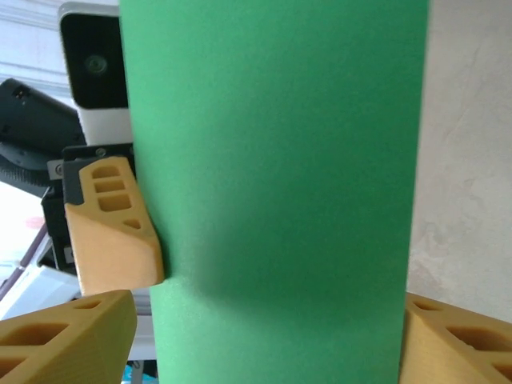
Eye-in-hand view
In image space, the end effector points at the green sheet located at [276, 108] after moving up.
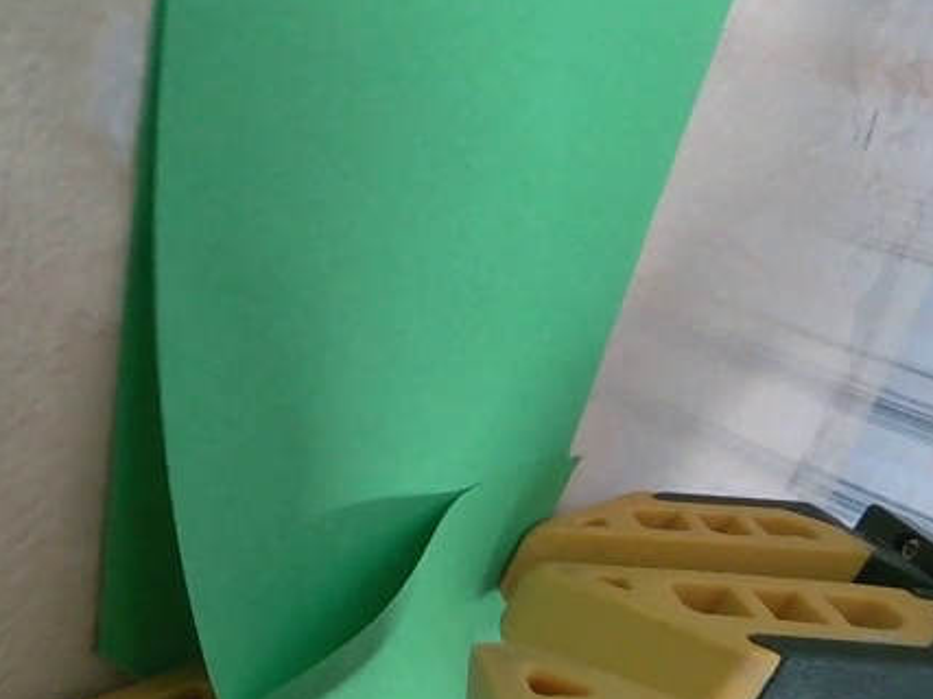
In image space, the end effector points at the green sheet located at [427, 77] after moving up.
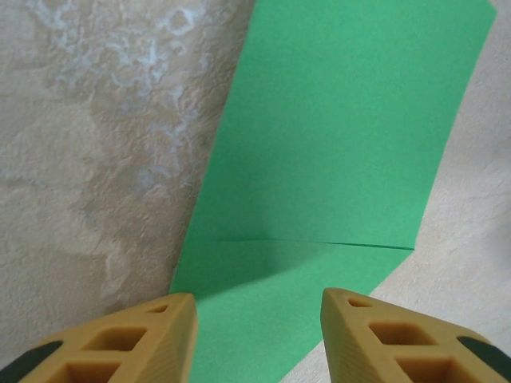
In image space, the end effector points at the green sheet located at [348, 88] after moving up.
